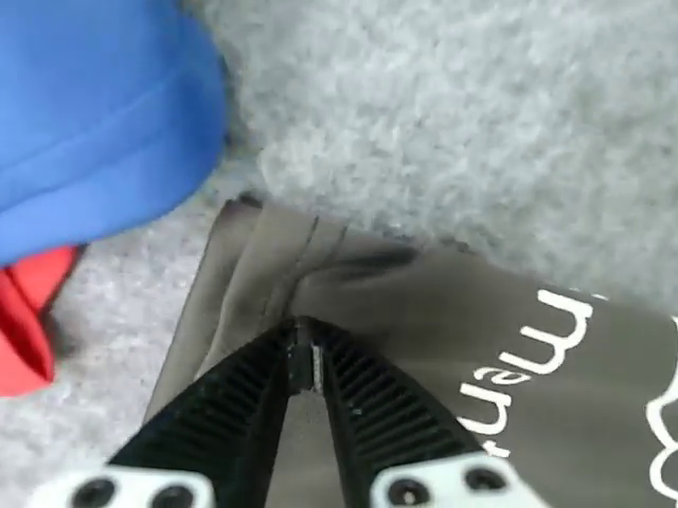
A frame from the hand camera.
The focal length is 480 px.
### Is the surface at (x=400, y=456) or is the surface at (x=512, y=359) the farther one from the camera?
The farther one is the surface at (x=512, y=359).

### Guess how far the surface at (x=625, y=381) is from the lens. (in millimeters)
Looks like 127 mm.

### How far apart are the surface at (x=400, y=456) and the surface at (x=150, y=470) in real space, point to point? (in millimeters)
Just about 41 mm.

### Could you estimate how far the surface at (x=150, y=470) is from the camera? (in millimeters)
Close to 77 mm.

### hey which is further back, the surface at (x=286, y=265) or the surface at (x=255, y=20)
The surface at (x=286, y=265), by depth.

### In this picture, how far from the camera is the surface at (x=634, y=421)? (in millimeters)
Close to 132 mm.

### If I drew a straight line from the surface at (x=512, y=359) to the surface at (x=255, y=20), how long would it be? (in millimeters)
Close to 99 mm.

